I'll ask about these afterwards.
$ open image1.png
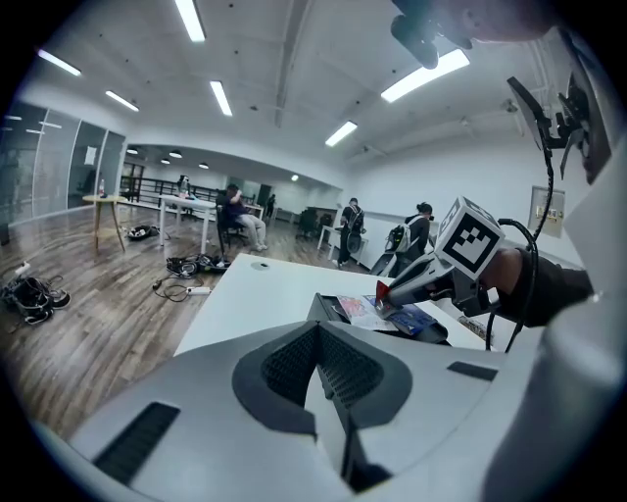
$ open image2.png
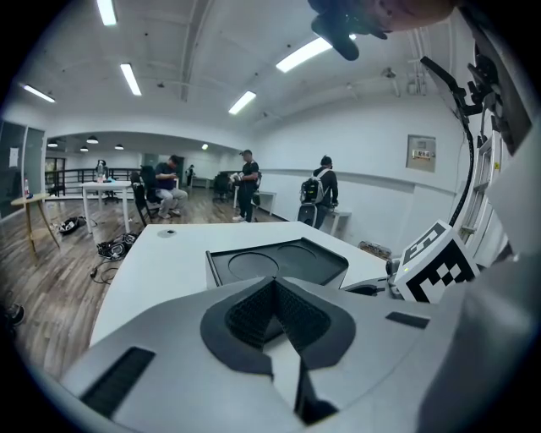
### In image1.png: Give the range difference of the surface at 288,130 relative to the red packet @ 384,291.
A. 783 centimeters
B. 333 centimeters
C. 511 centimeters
B

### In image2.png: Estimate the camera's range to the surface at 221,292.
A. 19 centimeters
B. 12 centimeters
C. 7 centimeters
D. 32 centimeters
C

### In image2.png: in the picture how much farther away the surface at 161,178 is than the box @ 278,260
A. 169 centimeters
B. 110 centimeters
A

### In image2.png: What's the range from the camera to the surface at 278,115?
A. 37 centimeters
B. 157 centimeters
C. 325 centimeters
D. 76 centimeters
C

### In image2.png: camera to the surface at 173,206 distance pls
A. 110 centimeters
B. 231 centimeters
B

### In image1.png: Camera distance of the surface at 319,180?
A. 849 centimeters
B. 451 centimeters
B

